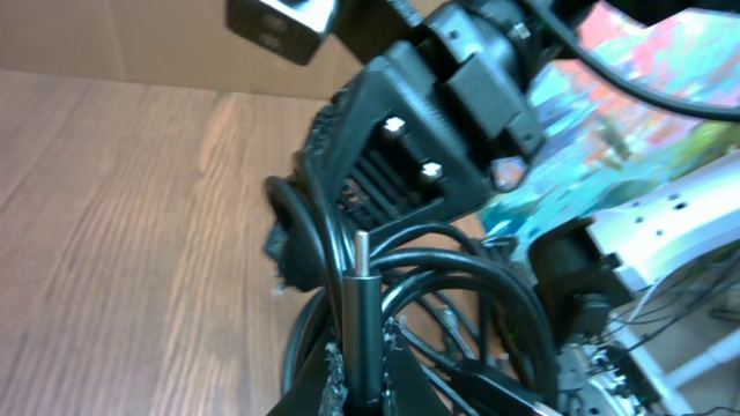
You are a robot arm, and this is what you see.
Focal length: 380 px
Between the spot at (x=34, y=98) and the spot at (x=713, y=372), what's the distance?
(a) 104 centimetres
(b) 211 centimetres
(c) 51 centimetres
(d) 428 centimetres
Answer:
(b)
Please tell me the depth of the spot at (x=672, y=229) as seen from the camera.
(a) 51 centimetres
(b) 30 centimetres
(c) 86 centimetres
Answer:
(b)
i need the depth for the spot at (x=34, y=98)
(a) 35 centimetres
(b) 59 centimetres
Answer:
(b)
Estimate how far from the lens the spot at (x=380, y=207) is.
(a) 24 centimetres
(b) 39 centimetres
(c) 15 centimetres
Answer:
(c)
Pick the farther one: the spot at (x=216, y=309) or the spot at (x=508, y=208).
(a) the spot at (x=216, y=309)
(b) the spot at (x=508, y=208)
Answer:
(b)
